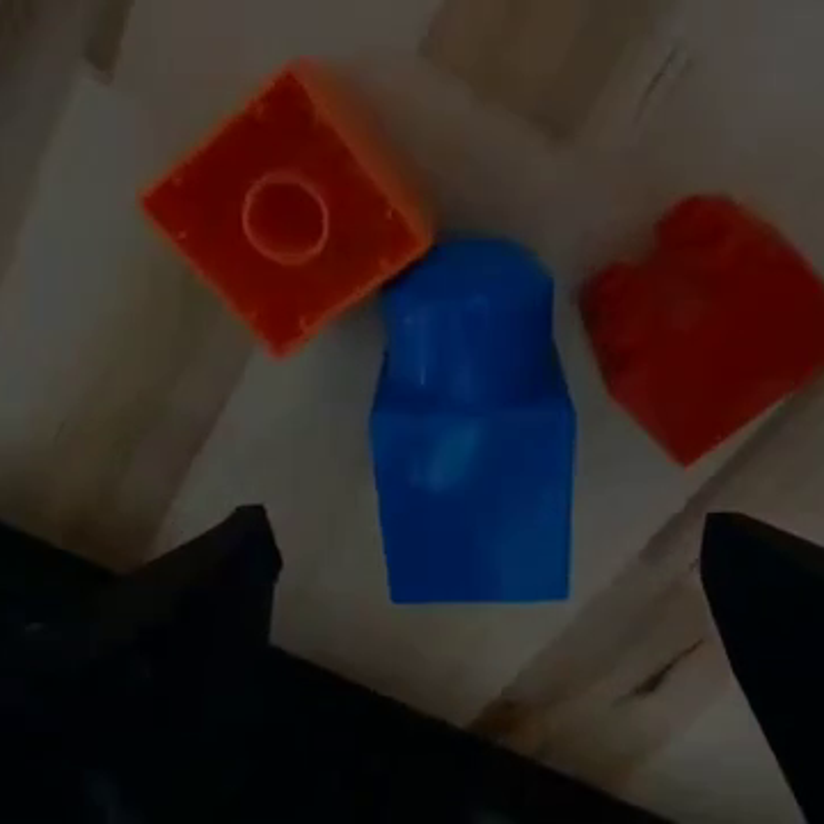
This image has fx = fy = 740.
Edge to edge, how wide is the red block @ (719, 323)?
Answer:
1.3 inches.
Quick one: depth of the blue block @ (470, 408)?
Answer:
4.3 inches.
